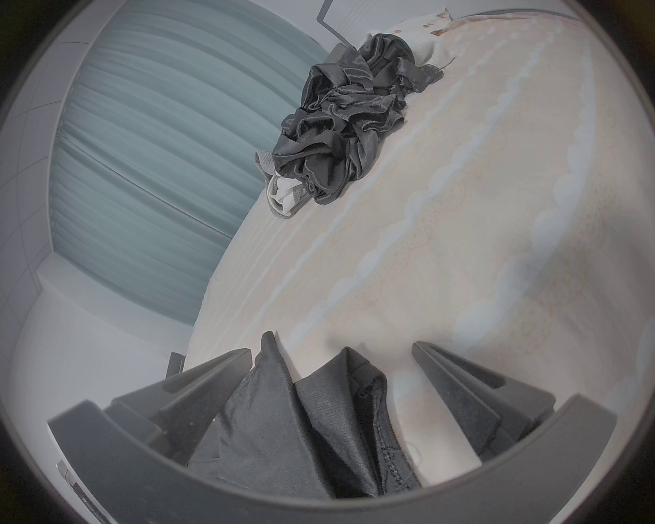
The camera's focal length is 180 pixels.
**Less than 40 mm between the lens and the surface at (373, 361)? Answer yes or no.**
No

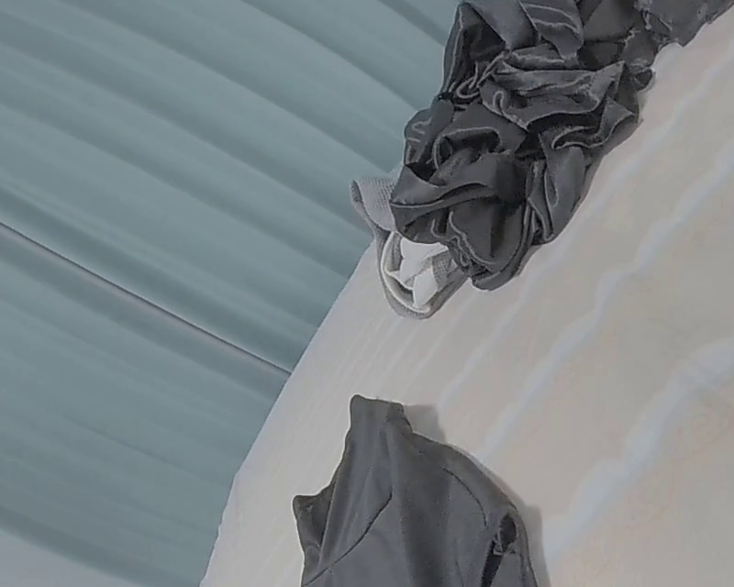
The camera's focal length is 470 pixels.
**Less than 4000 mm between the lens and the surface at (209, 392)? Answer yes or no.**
Yes

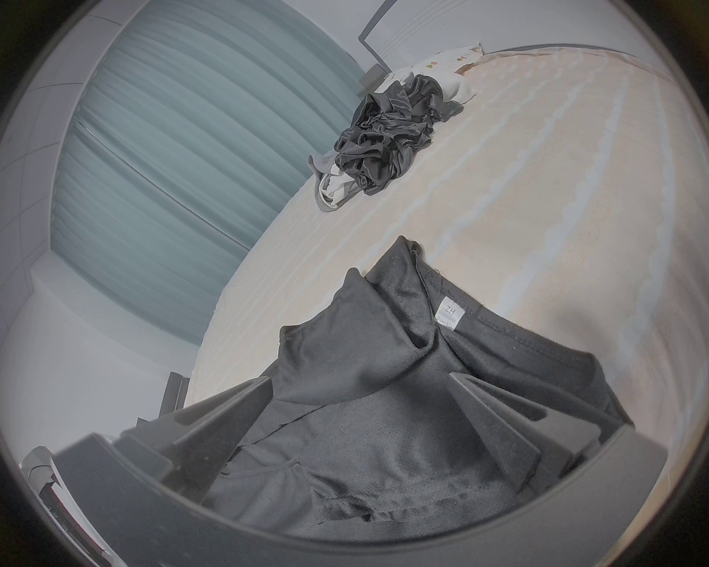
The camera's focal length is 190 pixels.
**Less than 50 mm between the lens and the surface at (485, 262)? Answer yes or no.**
No

